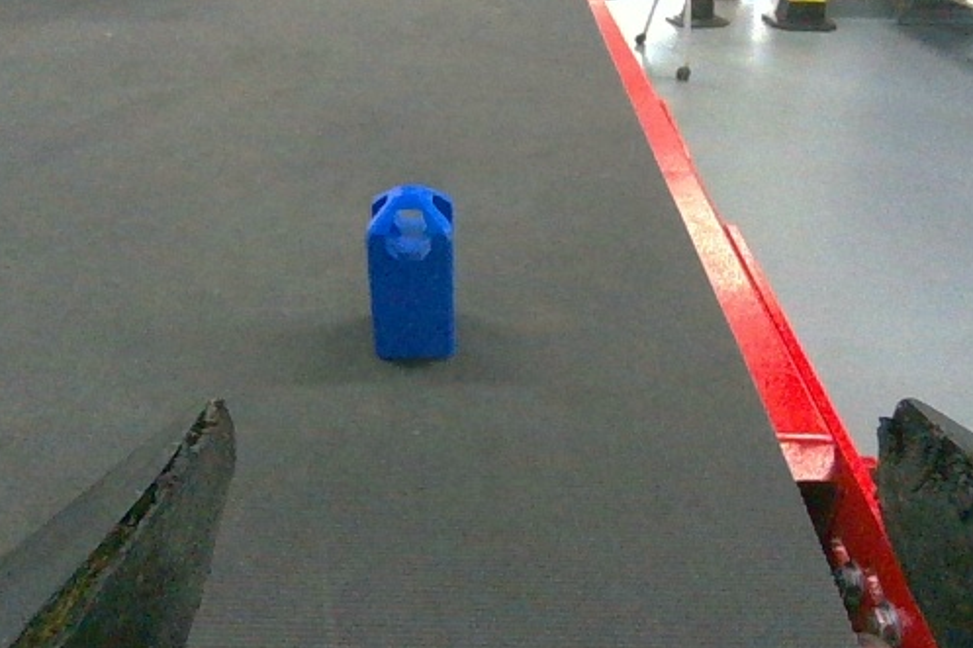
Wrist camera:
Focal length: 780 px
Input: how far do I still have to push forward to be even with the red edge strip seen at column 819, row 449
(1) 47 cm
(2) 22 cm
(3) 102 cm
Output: 2
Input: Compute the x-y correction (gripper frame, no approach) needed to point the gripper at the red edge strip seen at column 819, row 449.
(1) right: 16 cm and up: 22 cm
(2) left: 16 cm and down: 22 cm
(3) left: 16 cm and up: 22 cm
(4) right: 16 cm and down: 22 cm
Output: 4
